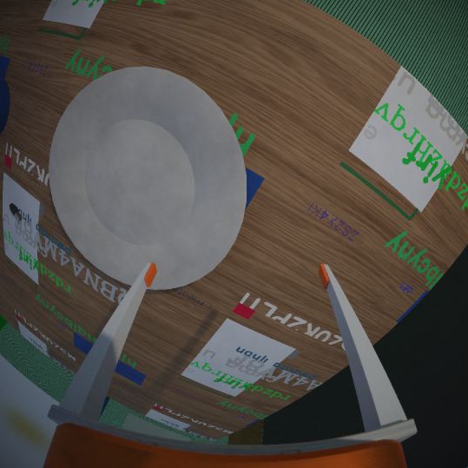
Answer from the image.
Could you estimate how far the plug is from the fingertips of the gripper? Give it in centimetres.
35.4 centimetres.

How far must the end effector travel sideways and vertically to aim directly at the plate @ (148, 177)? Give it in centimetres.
8.8 centimetres to the left / 2.4 centimetres up.

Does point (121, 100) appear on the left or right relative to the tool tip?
Left.

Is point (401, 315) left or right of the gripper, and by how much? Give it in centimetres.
20.3 centimetres to the right.

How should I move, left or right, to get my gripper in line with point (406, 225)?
Right.

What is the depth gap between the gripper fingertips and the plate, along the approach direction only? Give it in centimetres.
10.3 centimetres.

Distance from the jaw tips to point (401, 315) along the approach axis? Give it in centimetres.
6.3 centimetres.

